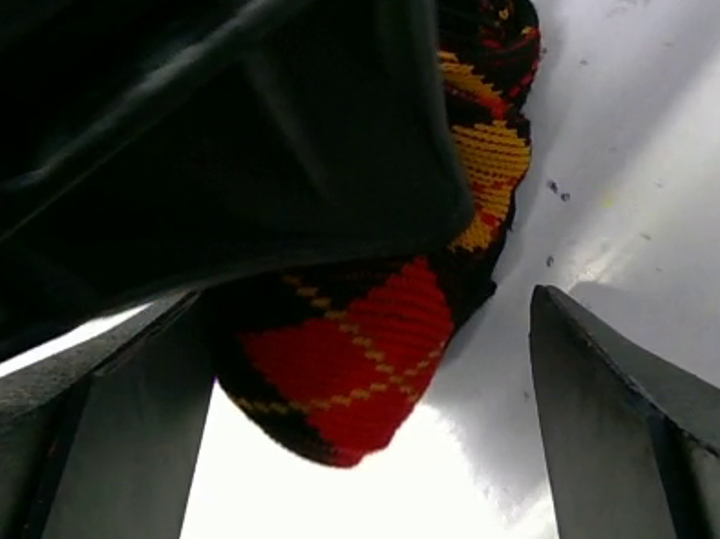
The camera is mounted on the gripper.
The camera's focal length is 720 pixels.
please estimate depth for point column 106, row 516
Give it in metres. Around 0.098 metres
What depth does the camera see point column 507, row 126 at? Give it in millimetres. Around 147 millimetres
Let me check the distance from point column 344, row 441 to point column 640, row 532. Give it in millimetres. Around 71 millimetres
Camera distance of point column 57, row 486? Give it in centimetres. Around 8.4 centimetres
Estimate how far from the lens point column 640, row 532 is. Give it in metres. Around 0.082 metres
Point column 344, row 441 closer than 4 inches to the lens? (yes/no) No
